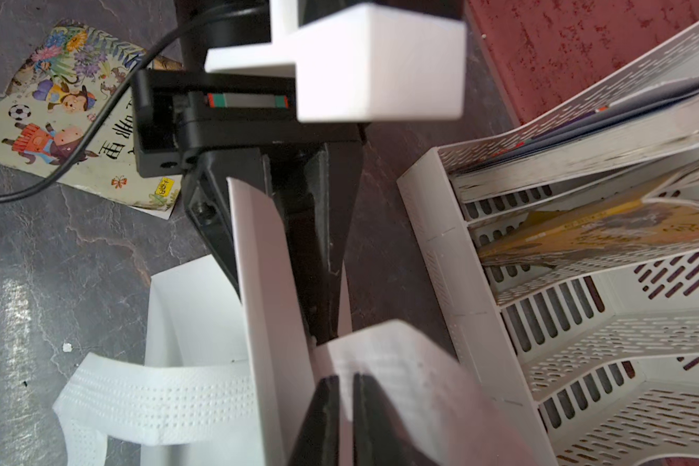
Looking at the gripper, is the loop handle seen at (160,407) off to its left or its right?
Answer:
Left, that's it.
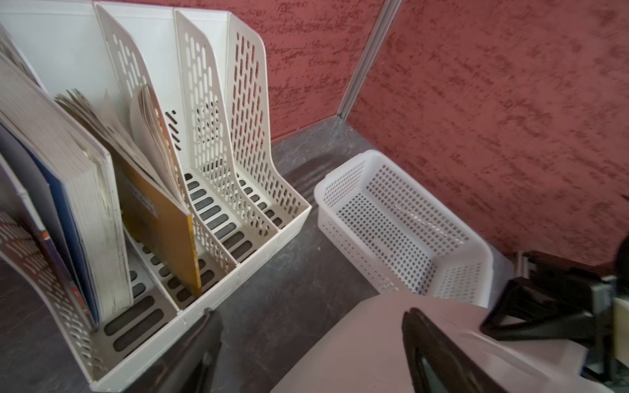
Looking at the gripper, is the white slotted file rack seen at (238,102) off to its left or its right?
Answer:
Left, that's it.
